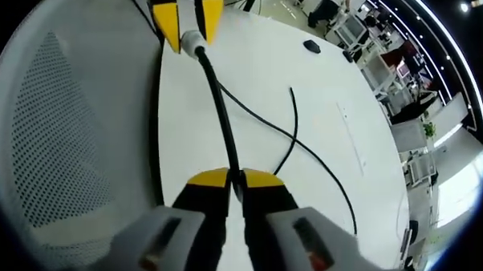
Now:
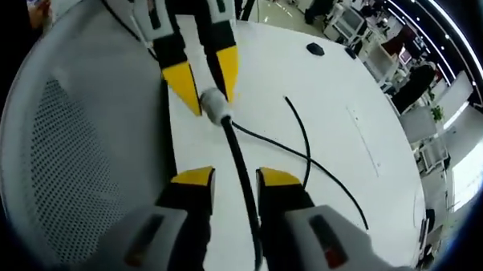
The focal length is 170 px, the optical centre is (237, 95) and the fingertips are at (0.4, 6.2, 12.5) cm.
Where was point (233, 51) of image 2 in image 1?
[218, 3]
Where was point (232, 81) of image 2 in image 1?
[212, 25]
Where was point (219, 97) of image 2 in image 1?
[197, 33]
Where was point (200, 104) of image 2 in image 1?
[180, 43]
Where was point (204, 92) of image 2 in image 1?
[185, 32]
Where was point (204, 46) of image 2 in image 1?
out of view
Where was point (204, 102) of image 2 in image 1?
[184, 39]
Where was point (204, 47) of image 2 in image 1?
[195, 0]
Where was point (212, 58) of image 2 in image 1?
[199, 8]
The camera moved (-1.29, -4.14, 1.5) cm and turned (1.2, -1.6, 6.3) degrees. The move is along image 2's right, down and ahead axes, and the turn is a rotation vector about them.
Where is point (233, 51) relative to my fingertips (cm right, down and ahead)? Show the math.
Same point in image 1: (218, 3)
Lens distortion: too large to triangulate
Estimated depth ~ 13.3 cm
Right of the camera = (x - centre x) * depth / focal length = (233 - 237) * 13.3 / 170 = -0.3 cm
Down from the camera = (y - centre y) * depth / focal length = (51 - 95) * 13.3 / 170 = -3.4 cm
Offset = (right, down, depth) - fingertips = (-0.3, -3.4, 13.3) - (0.4, 6.2, 12.5) = (-0.7, -9.6, 0.8) cm
Between the fingers? no
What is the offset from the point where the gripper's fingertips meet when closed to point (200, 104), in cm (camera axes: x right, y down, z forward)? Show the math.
Same point in image 1: (180, 43)
Lens distortion: small
With the camera's turn undone = (180, 43) rotated by (-1.2, 1.6, -6.3) degrees = (180, 54)
Parallax in y = 54 - 104 = -50 px
Pixels from centre = 54 - 95 = -41 px
Depth = (focal length * move down - pixels from centre * move ahead) / parallax = (170 * (-4.14) - (-41) * 1.5) / (-50) = (-703.8 - (-61.5)) / (-50) = -642.3 / (-50) = 12.8 cm
Right of the camera = (x - centre x) * depth / focal length = (200 - 237) * 12.8 / 170 = -2.8 cm
Down from the camera = (y - centre y) * depth / focal length = (104 - 95) * 12.8 / 170 = 0.7 cm
Offset = (right, down, depth) - fingertips = (-2.8, 0.7, 12.8) - (0.4, 6.2, 12.5) = (-3.2, -5.5, 0.3) cm
Between the fingers? no
